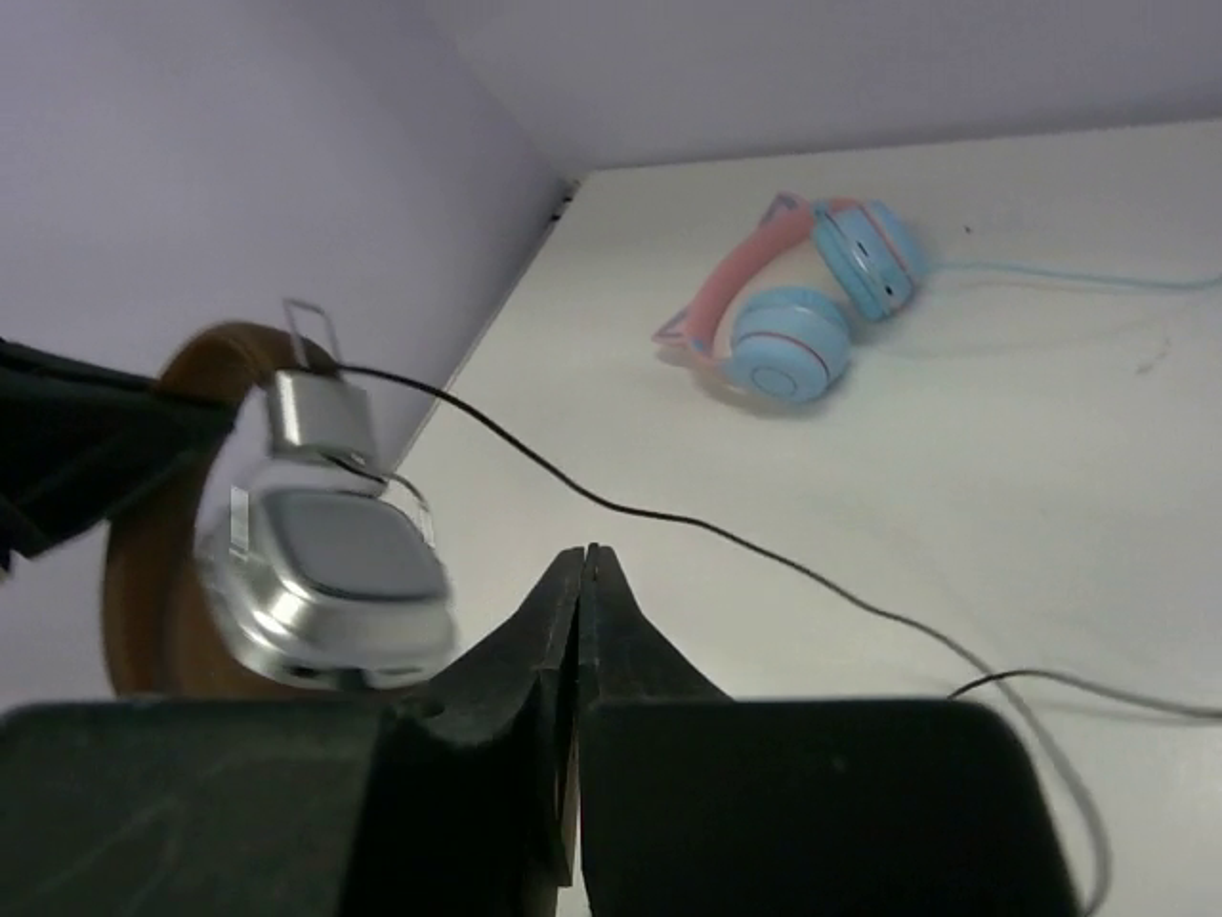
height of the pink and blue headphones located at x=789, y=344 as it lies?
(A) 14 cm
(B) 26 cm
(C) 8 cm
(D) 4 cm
C
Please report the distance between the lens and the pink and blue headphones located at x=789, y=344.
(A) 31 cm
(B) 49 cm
B
